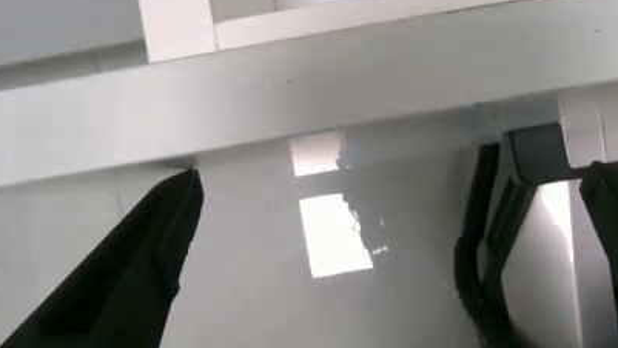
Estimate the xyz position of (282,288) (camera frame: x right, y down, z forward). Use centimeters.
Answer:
(-3.2, 14.2, 61.8)

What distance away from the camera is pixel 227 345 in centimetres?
63.1

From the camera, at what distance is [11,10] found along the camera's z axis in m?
0.357

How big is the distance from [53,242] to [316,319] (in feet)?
1.126

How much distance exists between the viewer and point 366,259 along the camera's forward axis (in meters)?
0.606

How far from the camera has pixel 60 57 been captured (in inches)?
18.20

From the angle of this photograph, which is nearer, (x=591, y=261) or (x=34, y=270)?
(x=591, y=261)

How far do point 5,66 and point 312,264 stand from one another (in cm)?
36.1

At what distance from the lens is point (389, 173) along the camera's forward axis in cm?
59.0

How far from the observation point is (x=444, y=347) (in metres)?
0.609

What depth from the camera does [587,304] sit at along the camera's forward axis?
36.9 centimetres

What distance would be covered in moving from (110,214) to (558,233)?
0.521 metres

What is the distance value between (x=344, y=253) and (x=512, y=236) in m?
0.247

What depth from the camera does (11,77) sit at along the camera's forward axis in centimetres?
48.0

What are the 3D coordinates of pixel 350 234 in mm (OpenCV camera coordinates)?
(51, 74, 604)

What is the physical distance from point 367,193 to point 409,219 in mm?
60

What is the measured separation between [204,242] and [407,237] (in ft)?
0.817

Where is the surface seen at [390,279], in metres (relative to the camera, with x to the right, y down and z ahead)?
(0.101, 0.130, 0.606)

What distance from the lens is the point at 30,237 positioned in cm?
65.9
